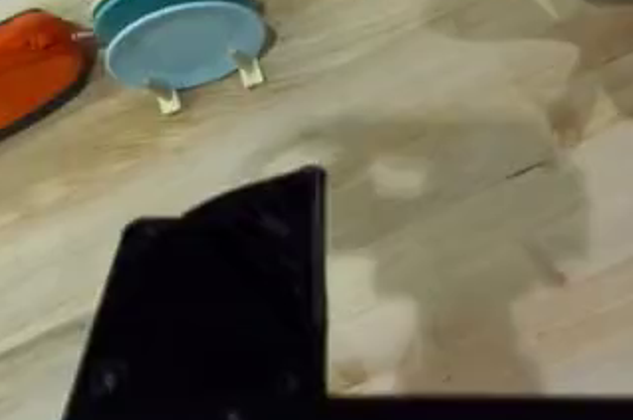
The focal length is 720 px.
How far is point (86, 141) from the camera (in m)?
0.585
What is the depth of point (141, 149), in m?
0.581
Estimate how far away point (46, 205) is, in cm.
58.1
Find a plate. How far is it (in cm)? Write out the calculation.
Location: (169, 50)
Edges: (106, 57), (265, 34)
Size in the image = √((265 - 106)² + (57 - 34)²) = 161 px
Actual size ≈ 11.4 cm
Distance from the camera = focal length × actual size / size in the image = 720 × 11.4 / 161 = 51.0 cm
